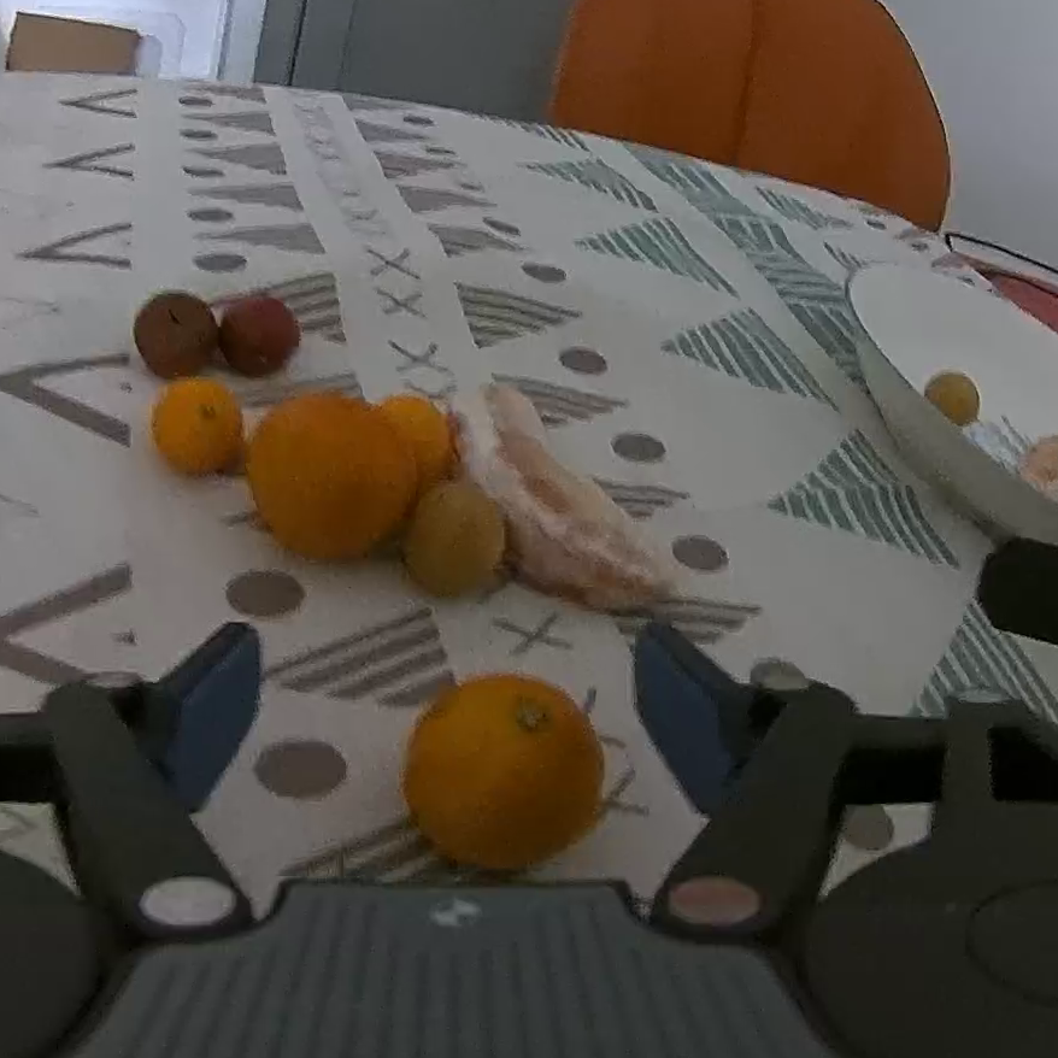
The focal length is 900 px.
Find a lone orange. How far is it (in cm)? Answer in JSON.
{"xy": [505, 769], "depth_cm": 14.6}
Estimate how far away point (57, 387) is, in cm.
24.0
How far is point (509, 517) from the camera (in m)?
0.227
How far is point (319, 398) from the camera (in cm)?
21.3
